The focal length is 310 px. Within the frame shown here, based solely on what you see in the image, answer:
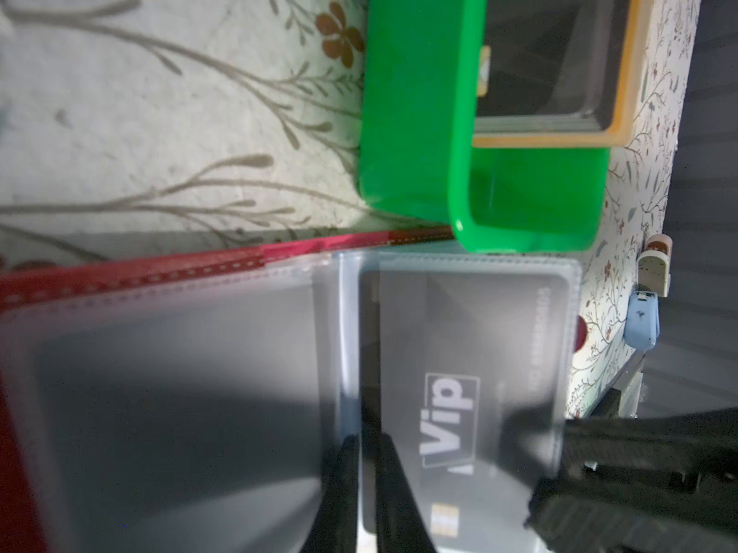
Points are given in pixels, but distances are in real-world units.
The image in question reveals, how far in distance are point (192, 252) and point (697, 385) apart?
2.303 feet

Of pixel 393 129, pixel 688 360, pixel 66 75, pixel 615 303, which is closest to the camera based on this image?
pixel 66 75

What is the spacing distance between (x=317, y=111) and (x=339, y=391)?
2.84 inches

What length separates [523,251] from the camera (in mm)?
80

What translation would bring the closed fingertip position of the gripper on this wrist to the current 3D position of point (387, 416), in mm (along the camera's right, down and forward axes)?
(7, -11, 0)

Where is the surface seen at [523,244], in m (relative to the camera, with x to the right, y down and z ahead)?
(0.039, -0.008, 0.080)

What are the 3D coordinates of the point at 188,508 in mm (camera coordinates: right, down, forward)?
(-38, 45, 64)

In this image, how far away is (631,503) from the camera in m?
0.07

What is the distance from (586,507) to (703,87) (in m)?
0.62

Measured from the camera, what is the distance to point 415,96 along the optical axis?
0.07 m

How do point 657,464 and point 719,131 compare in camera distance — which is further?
point 719,131

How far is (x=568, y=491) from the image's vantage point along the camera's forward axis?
0.241ft

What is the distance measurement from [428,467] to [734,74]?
2.077 ft

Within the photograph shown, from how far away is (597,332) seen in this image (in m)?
0.29

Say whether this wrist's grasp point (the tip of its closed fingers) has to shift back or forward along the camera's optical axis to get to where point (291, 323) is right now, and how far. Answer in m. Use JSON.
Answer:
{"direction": "back", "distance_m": 0.018}

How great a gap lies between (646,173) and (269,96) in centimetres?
41.6

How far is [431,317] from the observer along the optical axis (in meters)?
0.09

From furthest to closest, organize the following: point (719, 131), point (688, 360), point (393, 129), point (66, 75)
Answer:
point (688, 360) → point (719, 131) → point (393, 129) → point (66, 75)

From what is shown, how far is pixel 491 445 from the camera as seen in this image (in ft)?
0.30

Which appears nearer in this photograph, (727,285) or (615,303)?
(615,303)

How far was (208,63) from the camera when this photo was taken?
6.4 centimetres

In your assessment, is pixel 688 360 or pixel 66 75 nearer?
pixel 66 75

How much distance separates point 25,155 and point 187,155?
24 mm

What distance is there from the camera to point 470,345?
0.09 meters

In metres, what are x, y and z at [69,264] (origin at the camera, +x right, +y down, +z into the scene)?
(-0.053, -0.002, 0.055)

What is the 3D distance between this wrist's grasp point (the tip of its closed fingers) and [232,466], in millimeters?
40

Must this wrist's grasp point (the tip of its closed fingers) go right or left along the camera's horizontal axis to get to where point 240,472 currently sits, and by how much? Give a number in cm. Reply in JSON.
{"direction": "left", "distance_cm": 2.8}
